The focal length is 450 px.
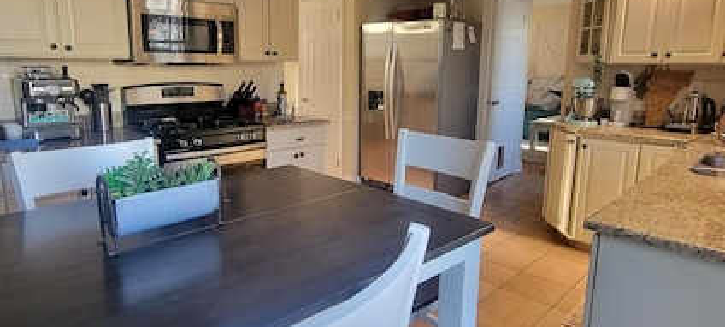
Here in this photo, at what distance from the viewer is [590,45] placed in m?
3.40

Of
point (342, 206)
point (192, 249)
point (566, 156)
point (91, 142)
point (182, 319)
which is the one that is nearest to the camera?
point (182, 319)

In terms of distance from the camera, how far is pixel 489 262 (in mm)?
2973

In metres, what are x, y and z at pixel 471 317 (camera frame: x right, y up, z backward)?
(0.29, -0.42, -1.28)

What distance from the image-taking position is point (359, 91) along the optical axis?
4512 mm

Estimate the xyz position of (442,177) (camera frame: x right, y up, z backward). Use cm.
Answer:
(72, -12, -430)

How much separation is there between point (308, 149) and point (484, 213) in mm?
1594

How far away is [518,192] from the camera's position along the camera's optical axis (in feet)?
15.0

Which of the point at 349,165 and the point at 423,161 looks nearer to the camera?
the point at 423,161

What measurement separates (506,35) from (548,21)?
2.77m

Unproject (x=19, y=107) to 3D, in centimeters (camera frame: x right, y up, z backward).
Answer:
(-200, 33, -246)

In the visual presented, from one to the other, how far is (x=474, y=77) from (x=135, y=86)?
3.02 m

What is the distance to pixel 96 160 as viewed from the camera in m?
1.53

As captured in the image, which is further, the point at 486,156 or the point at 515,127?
the point at 515,127

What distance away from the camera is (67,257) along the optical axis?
3.20 ft

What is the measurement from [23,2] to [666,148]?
3.64 metres

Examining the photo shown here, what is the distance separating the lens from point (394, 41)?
416cm

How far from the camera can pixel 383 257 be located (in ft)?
3.42

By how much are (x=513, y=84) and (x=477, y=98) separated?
2.06ft

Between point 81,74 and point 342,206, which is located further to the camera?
point 81,74

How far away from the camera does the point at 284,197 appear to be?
1.46 metres

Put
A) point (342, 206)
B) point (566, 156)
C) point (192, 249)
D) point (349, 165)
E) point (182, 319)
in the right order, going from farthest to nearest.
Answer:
1. point (349, 165)
2. point (566, 156)
3. point (342, 206)
4. point (192, 249)
5. point (182, 319)

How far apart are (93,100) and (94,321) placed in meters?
2.41
